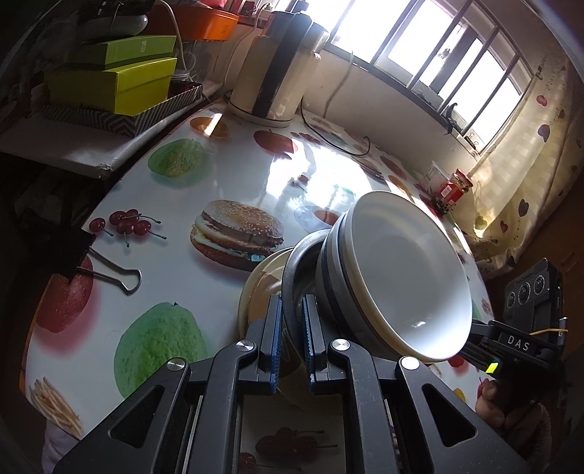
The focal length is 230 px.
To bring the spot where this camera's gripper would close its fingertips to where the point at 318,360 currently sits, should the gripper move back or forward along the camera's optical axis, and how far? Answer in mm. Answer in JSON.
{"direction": "back", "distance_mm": 59}

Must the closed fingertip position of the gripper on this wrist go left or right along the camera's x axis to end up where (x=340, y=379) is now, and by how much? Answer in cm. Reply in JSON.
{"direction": "right", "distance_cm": 1.7}

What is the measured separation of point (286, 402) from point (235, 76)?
70.6cm

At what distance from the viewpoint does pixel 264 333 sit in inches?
3.39

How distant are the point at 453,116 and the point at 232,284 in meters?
0.905

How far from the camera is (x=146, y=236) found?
0.579ft

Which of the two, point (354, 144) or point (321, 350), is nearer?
point (321, 350)

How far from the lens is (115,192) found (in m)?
0.184

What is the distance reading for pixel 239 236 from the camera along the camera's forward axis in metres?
0.219

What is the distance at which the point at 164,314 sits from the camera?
0.147 m

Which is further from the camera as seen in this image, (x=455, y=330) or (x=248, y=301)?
(x=248, y=301)

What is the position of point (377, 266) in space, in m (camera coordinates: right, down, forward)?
(0.061, 0.016, 0.149)

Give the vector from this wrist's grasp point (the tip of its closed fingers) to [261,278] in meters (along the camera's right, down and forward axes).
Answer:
(-0.021, -0.009, 0.035)

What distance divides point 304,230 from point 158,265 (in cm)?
16.3

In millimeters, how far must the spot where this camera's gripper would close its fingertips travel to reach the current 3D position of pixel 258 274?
46

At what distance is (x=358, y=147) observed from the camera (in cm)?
54.3

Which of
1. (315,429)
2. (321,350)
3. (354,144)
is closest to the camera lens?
(321,350)

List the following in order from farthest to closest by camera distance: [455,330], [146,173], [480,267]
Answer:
1. [480,267]
2. [146,173]
3. [455,330]

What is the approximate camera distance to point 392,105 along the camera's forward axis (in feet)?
1.753

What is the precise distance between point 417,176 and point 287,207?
59.3 cm

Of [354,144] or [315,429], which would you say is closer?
[315,429]

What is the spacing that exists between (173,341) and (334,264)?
13.0cm

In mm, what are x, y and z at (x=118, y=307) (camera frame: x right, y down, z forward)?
(-134, 49, 132)

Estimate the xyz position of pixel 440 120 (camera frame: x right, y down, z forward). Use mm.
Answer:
(498, -413, 533)

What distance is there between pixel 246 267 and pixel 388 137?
662mm

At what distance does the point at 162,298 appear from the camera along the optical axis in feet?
0.504

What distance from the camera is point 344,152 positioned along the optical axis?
46.6 centimetres
